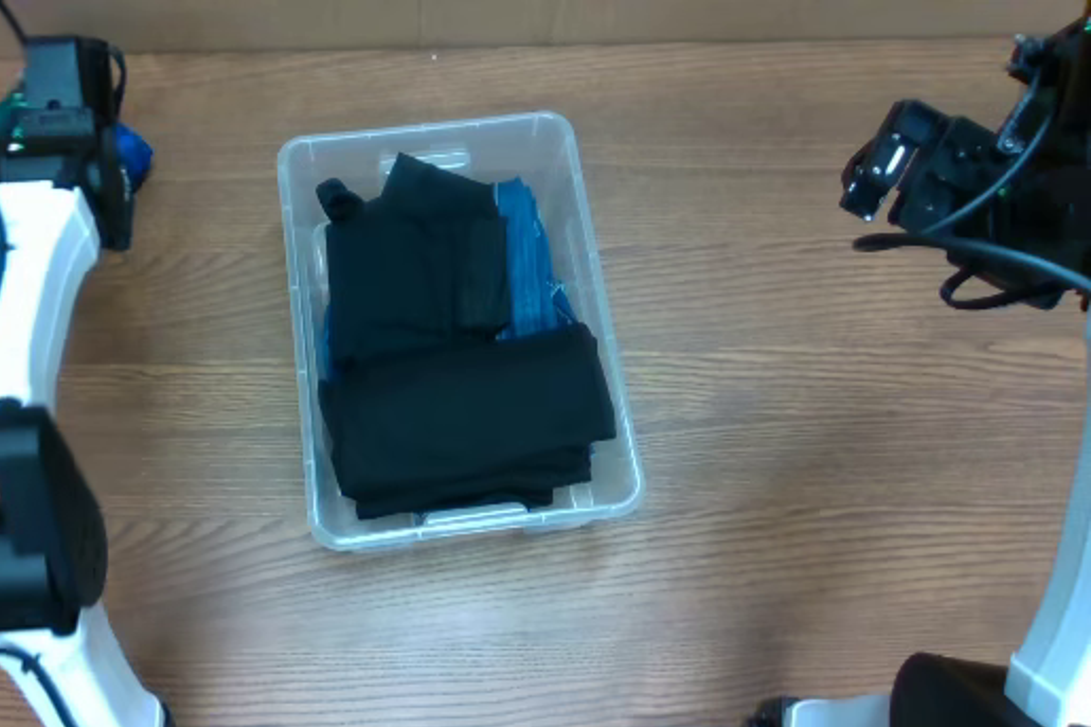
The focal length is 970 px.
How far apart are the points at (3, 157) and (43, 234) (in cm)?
7.9
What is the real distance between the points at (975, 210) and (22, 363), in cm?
50.4
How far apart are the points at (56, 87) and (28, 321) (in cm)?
21.3
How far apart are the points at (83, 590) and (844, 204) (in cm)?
47.5
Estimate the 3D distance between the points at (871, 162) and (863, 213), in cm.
2.9
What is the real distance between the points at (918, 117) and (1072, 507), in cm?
24.2
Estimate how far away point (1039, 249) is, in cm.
46.9
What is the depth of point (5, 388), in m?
0.481
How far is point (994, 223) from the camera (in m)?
0.495
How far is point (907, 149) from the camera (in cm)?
54.8
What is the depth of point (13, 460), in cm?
45.8
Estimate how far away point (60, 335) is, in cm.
55.5
